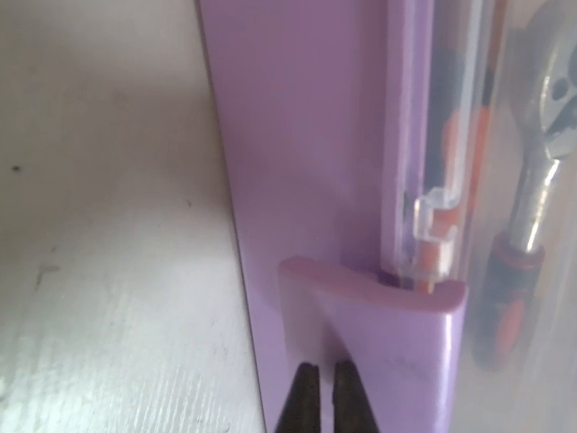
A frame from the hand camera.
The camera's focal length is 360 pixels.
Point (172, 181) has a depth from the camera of 11.5 cm.
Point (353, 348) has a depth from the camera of 9.3 cm.
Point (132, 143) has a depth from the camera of 10.2 cm.
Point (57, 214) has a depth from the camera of 9.2 cm.
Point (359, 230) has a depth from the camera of 9.8 cm.
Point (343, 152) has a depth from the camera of 9.1 cm.
